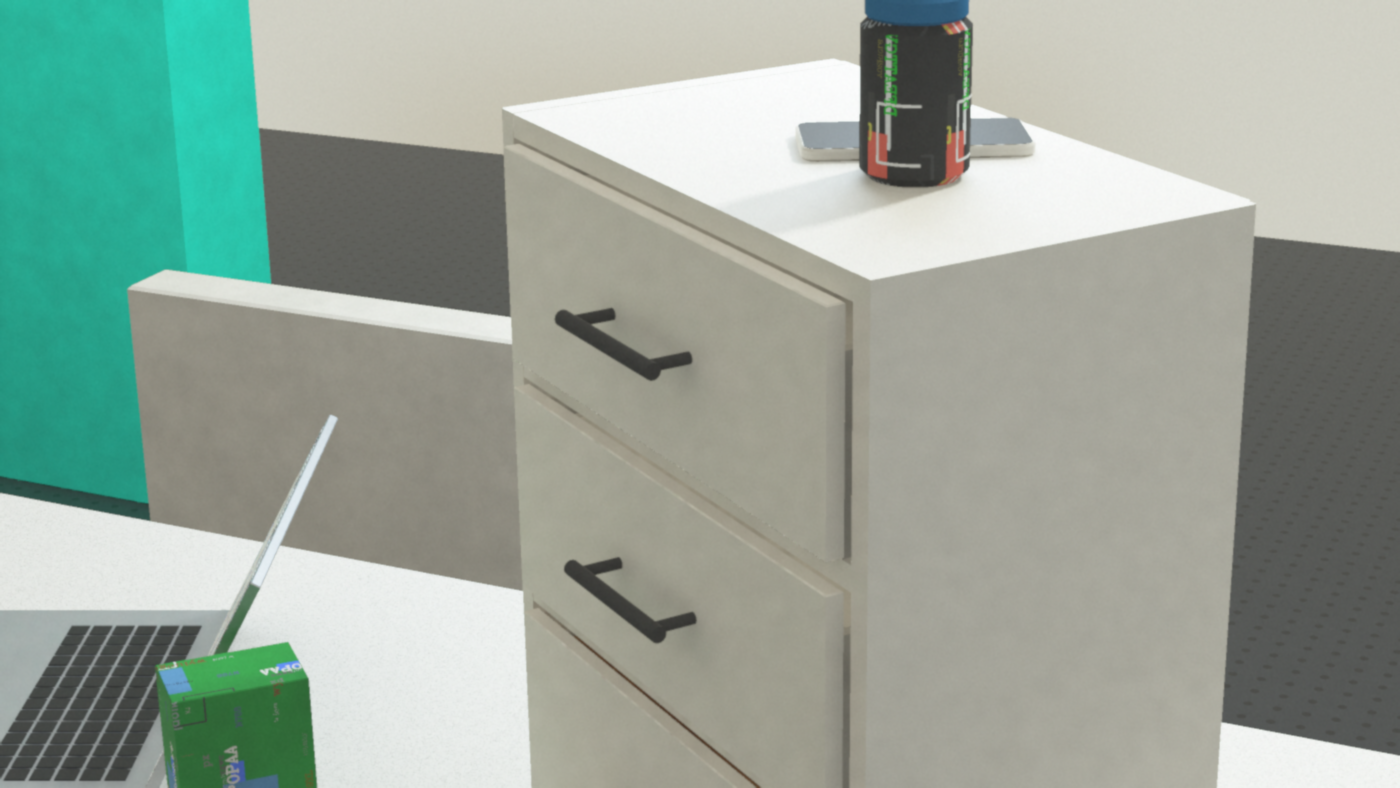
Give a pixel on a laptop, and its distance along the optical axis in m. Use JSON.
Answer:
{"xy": [107, 676], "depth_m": 2.006}

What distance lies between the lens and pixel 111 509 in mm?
4505

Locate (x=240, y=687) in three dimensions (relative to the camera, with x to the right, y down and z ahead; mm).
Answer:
(-311, 199, 1673)

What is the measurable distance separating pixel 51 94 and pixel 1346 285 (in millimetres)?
2932

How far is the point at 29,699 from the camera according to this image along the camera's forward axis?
1968mm

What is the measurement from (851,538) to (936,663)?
9.6cm

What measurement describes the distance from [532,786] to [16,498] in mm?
824

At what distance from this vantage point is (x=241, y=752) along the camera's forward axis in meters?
1.685

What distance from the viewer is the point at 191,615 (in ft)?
6.927

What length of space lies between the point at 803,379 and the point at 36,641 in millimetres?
972

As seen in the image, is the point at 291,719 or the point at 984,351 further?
the point at 291,719

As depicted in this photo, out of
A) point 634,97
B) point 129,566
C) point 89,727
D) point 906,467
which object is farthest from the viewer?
point 129,566

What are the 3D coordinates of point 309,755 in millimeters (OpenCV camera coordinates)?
(-270, 250, 1705)

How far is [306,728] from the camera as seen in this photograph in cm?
169.7

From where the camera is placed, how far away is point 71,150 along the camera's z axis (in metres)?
4.325

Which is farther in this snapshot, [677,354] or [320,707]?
[320,707]

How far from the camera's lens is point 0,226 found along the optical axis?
14.604ft

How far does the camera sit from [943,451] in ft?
4.423
